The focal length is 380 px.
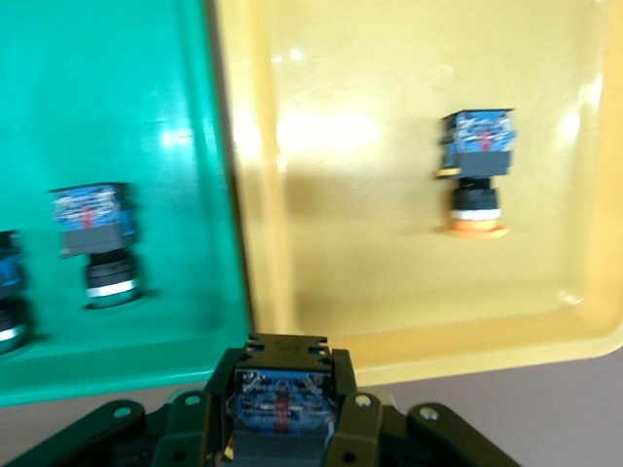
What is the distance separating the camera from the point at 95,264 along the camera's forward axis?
225mm

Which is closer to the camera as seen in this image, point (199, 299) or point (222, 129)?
point (222, 129)

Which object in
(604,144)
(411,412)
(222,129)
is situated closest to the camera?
(411,412)

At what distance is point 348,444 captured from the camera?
3.57 inches

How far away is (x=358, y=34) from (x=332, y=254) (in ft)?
0.463

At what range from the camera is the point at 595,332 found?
26.3 cm

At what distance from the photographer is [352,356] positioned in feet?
0.847

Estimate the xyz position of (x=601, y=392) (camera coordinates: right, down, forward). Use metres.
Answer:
(0.230, 0.126, 0.299)

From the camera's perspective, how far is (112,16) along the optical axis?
0.725 feet

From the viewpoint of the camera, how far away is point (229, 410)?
0.420ft

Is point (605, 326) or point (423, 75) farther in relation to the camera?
point (605, 326)

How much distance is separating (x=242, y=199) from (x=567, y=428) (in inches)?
12.41

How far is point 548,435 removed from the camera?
30.3 centimetres

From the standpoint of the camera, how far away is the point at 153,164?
0.786ft

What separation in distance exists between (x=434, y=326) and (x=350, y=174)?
0.419ft

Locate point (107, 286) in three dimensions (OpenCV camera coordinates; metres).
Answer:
(-0.124, 0.031, 0.224)

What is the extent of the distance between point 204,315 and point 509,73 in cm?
26.0

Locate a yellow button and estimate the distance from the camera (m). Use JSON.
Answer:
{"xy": [282, 409], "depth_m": 0.128}
